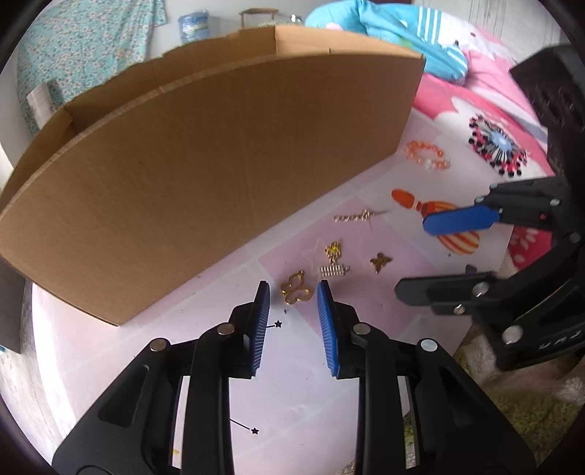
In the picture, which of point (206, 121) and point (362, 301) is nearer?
point (206, 121)

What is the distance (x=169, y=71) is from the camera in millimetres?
178

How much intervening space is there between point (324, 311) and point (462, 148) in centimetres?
30.0

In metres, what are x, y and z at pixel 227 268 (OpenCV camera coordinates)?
(-0.043, 0.023, 0.138)

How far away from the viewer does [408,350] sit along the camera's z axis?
62mm

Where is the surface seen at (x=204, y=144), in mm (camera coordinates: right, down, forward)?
(-34, -33, 75)

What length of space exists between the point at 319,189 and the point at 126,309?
6.15 inches

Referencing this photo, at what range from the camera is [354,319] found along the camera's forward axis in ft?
0.269

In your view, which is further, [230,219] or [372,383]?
[230,219]

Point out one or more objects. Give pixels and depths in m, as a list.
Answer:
- cardboard box [219,164]: 0.088 m
- gold butterfly-outline charm [297,291]: 0.131 m

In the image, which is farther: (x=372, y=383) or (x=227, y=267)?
(x=227, y=267)

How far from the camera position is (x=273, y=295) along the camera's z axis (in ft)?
0.425

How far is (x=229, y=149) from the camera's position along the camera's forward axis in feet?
0.277

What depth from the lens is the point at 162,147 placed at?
0.064m

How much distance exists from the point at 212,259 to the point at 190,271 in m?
0.017

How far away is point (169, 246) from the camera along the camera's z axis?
100 millimetres

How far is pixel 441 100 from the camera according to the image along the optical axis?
0.889 feet

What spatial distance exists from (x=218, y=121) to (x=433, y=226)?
0.146 metres
